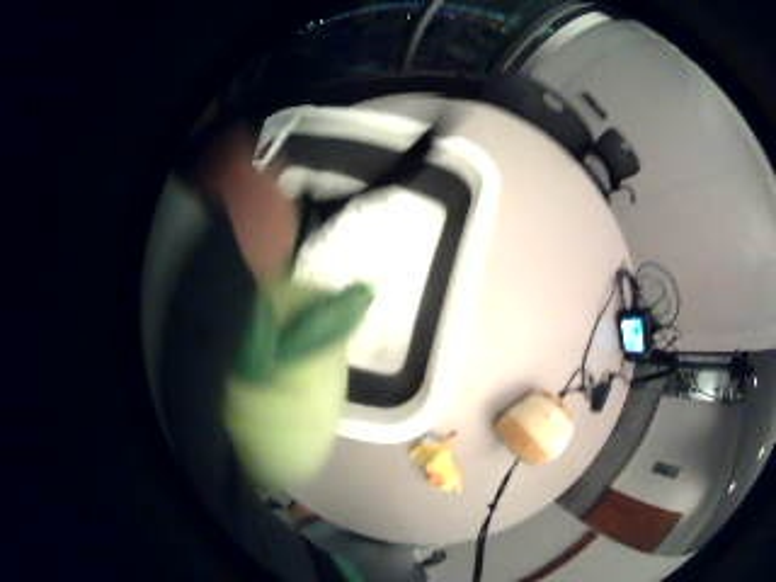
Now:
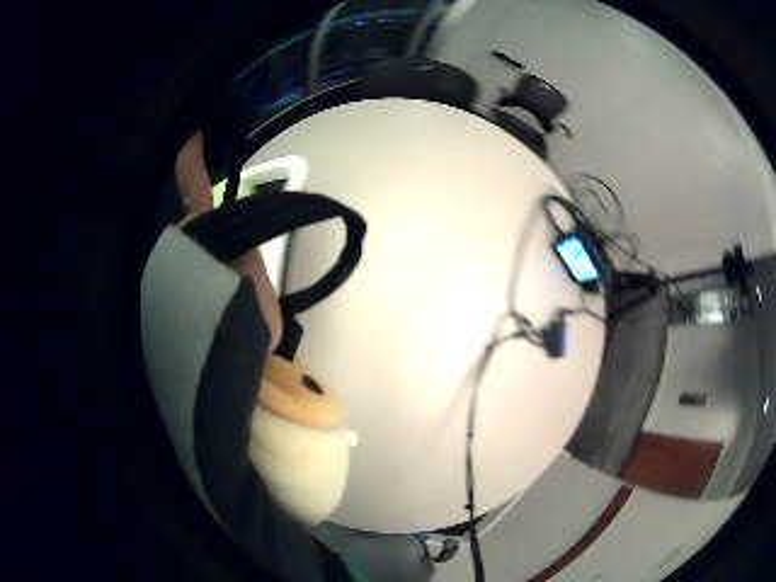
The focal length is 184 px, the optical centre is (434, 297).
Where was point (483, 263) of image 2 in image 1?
[581, 324]
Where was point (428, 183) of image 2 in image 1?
[559, 231]
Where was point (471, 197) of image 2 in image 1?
[585, 259]
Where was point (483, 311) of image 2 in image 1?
[571, 366]
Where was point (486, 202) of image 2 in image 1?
[592, 268]
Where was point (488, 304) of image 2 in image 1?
[575, 360]
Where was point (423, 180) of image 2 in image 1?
[556, 226]
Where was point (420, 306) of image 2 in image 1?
[533, 354]
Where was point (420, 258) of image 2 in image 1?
[544, 307]
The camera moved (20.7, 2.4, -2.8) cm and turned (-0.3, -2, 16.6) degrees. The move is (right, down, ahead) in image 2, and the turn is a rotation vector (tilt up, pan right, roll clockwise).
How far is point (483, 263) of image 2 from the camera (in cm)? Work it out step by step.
Same point in image 1: (581, 324)
Lens distortion: too large to triangulate
Depth ≈ 30.0 cm
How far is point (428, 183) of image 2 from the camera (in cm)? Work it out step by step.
Same point in image 1: (559, 231)
Lens distortion: too large to triangulate
Depth ≈ 30.3 cm
